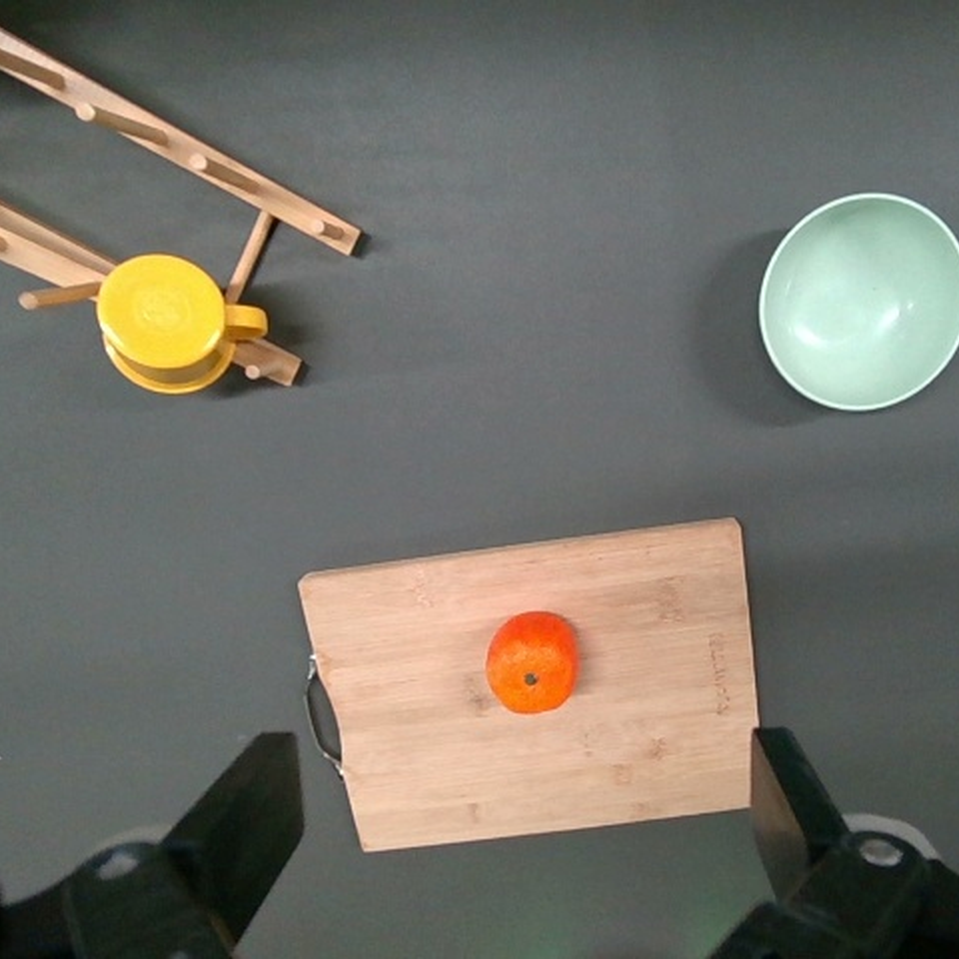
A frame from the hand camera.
If the image were rotated 180 degrees in its own plane, which side of the orange at (534, 660) would the yellow cup be on, left or right?

right

Suppose the lens faces south horizontally: is the yellow cup more to the west or east of the image centre?

east

If a lid made to fit the orange at (534, 660) were put over the green bowl at (866, 284), would it be too small?

yes

If a sorter got both items wrong, which would it have put in the 'large' bin: the orange at (534, 660) or the green bowl at (866, 284)?

the orange

If a scanner read this picture from top to bottom, which of the orange at (534, 660) or the yellow cup would get scanned first?

the yellow cup

